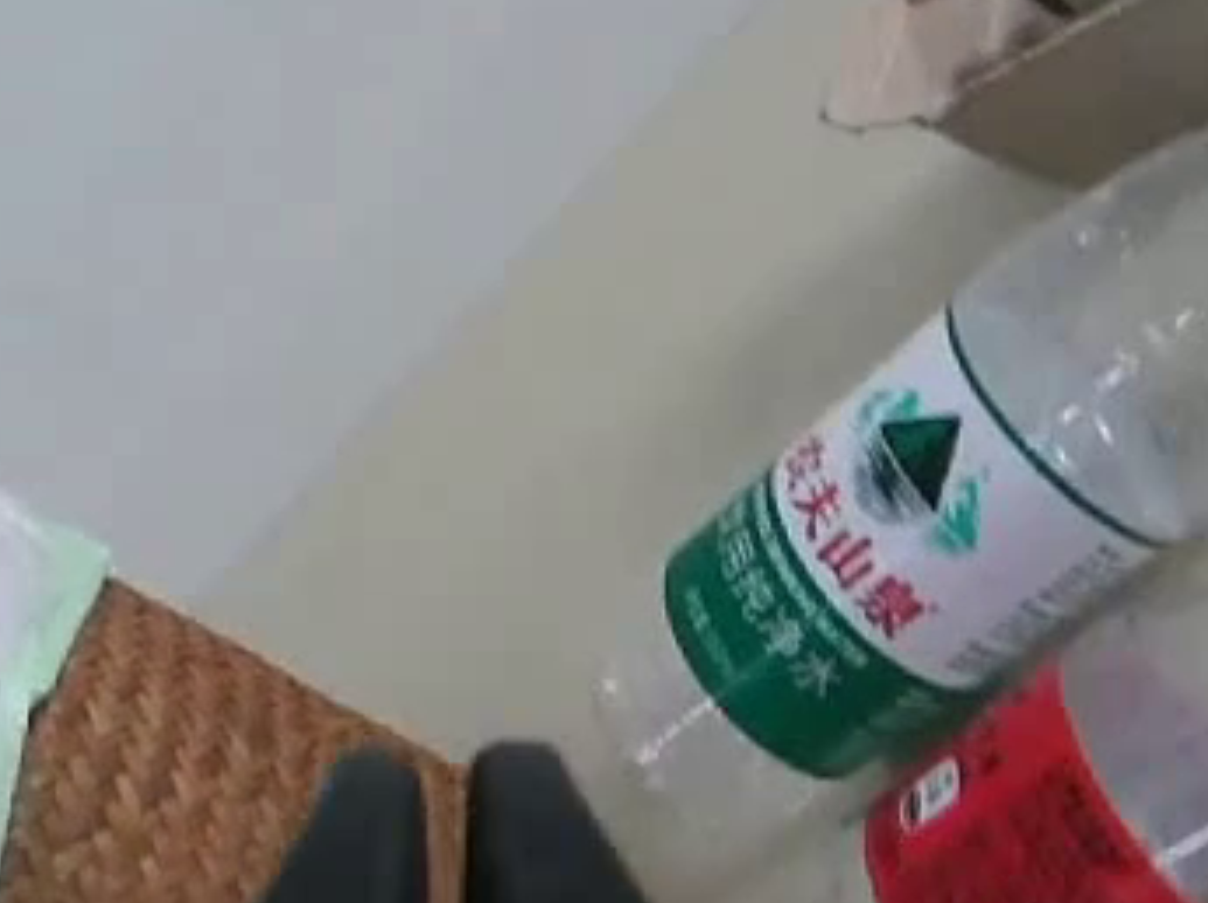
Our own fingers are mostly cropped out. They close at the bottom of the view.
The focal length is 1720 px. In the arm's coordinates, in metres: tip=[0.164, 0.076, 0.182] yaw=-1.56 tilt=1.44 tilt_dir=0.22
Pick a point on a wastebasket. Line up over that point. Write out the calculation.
Wastebasket: pixel (152, 869)
Where the gripper would land: below the image
Offset right in the image ≈ -0.217 m
Offset up in the image ≈ 0.187 m
Image right, in the arm's axes = (cos(yaw), sin(yaw)) = (cos(-1.56), sin(-1.56)) = (0.011, -1.000)
Image up, in the arm's axes = (-sin(yaw), cos(yaw)) = (1.000, 0.011)
Move = offset right * image right + offset up * image up = -0.217 * (0.011, -1.000) + 0.187 * (1.000, 0.011) = (0.185, 0.219) m
Goal = tip + move = (0.164, 0.076) + (0.185, 0.219) = (0.349, 0.295) m
Length of the move = sqrt(0.185^2 + 0.219^2) = 0.287 m
Already lined up (within 0.02 m)? 0.287 >= 0.02, so no
